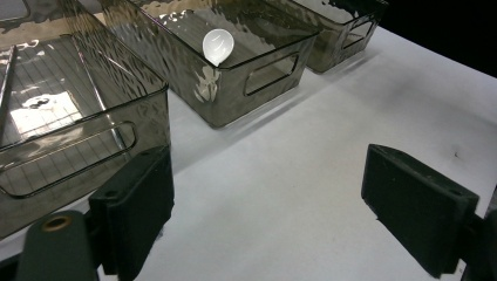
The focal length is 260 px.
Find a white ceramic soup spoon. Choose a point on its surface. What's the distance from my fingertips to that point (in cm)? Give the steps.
Where the fingertips would meet: pixel (270, 157), depth ≈ 11.4 cm
White ceramic soup spoon: pixel (218, 43), depth ≈ 35.0 cm
Ahead = object depth − fingertip depth = 35.0 − 11.4 = 23.6 cm
Right of the fingertips ≈ -5.1 cm
Down from the fingertips ≈ -14.1 cm
Distance = √(ahead² + right² + down²) = √(23.6² + (-5.1)² + (-14.1)²) = 28.0 cm
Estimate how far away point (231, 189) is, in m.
0.229
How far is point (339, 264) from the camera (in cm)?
19.9
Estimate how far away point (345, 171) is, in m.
0.261
